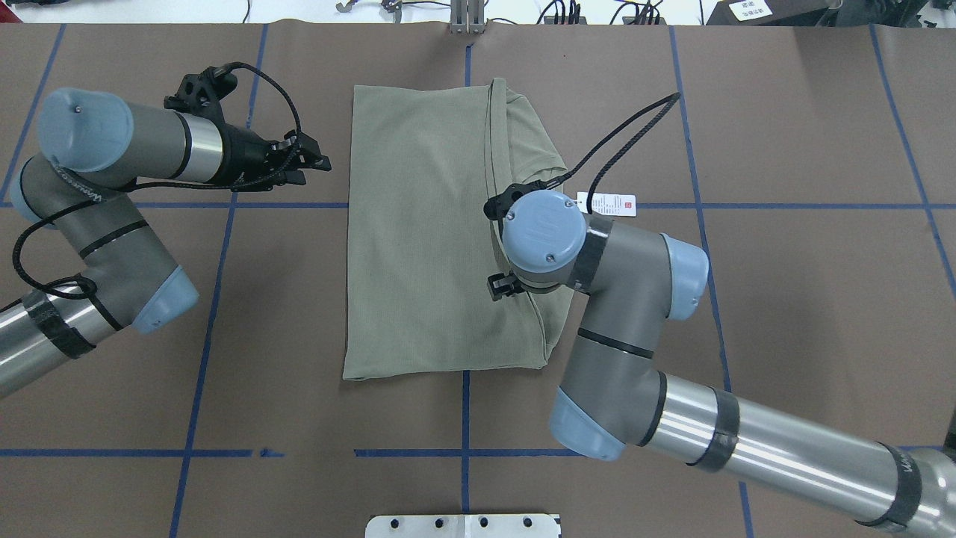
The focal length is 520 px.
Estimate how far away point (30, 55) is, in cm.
99.2
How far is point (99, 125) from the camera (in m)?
0.48
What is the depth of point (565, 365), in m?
0.80
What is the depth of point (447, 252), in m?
0.86
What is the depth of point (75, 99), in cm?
46.9
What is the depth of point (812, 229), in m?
0.89
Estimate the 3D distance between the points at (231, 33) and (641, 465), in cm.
107.4
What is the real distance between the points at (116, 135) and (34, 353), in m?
0.23
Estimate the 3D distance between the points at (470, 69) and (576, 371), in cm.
69.9
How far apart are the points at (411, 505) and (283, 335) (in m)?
0.32
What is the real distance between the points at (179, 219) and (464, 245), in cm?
48.9
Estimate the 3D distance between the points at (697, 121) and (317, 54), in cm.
73.7
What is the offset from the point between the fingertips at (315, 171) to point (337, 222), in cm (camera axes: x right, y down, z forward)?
0.3, 6.6, 11.0
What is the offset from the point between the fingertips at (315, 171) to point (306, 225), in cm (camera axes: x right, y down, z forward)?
-5.0, 7.1, 11.0
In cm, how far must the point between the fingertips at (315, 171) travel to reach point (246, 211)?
19.8
